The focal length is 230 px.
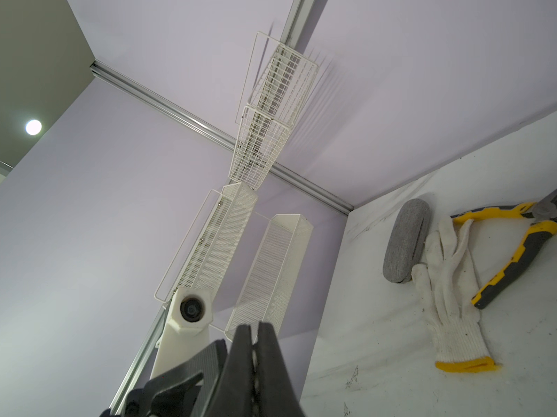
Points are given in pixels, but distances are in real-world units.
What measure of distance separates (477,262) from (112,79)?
978 millimetres

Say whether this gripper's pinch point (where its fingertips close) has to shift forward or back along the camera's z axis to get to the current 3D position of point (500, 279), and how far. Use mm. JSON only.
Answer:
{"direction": "forward", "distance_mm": 226}

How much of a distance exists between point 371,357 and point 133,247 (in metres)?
0.597

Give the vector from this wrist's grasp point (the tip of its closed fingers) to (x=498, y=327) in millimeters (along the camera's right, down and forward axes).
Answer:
(271, 85, 221)

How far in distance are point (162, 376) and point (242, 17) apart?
1.717ft

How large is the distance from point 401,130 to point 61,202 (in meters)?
0.852

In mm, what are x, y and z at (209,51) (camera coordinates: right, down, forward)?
(-161, -338, 515)

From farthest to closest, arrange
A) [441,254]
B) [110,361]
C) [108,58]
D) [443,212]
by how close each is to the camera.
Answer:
[108,58] → [110,361] → [443,212] → [441,254]

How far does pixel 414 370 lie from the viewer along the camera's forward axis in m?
0.383

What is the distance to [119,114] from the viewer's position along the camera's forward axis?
26.64 inches

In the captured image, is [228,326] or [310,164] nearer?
[228,326]

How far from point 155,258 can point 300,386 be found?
0.503 metres

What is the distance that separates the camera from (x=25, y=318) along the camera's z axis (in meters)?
0.488

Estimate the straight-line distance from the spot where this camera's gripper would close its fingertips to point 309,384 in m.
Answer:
0.611

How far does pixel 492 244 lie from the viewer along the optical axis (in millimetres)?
364

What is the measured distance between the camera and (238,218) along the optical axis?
1.988 ft

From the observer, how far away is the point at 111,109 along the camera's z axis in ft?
2.209

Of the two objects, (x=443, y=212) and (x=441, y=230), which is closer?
(x=441, y=230)

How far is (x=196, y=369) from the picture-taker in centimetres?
11.0

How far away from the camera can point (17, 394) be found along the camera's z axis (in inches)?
17.94

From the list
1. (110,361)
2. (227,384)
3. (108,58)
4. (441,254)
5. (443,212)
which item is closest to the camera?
(227,384)

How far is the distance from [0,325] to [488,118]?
3.494 ft

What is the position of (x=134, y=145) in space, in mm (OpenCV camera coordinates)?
(-440, -180, 666)

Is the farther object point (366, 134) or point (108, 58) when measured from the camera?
point (108, 58)

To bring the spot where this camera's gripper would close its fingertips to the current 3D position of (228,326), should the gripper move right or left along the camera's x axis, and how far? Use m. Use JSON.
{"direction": "left", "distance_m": 0.121}

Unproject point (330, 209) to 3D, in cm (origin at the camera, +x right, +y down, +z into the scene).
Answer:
(17.4, 0.1, 83.4)

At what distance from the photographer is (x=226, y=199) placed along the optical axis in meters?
0.688
